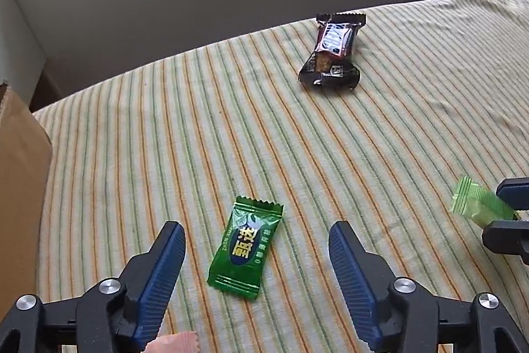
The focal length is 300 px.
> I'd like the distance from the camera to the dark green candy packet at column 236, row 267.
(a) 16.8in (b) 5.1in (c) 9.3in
b
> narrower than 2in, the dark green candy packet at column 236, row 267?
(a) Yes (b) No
a
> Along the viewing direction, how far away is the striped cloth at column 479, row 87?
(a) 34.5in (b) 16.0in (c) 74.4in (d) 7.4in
d
